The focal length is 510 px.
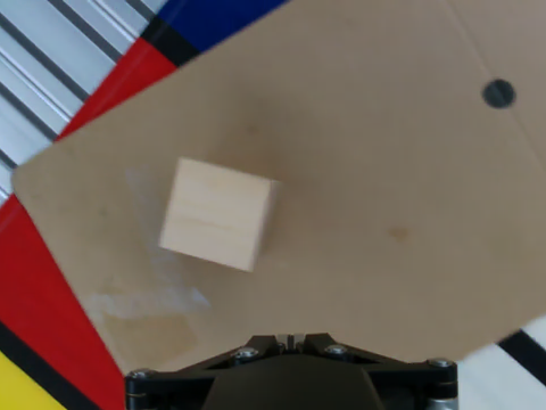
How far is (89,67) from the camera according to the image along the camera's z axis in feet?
1.303

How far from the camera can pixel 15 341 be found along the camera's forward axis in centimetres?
41.7

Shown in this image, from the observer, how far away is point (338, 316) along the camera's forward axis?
1.276 feet

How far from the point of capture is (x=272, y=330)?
15.48 inches

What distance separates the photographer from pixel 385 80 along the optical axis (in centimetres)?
37.1

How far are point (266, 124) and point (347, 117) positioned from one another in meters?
0.060

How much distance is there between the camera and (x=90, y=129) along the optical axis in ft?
1.299

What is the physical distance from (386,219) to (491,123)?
10.2 cm

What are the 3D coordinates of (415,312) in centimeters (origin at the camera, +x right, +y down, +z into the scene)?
(10.8, 8.1, 38.4)

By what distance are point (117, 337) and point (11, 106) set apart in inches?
7.70

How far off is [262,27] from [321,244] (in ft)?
0.540

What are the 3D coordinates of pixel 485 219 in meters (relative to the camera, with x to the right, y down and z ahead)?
(0.156, 0.010, 0.373)

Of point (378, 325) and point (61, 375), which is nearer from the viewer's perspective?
point (378, 325)

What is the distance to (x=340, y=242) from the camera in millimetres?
384

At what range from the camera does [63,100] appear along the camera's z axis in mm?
401

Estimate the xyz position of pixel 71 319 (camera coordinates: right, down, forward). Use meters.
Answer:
(-0.159, 0.090, 0.412)

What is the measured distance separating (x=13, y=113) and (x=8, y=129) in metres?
0.013

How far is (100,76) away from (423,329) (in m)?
0.310

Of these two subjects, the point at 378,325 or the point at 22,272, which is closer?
the point at 378,325

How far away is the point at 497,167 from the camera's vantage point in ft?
1.213
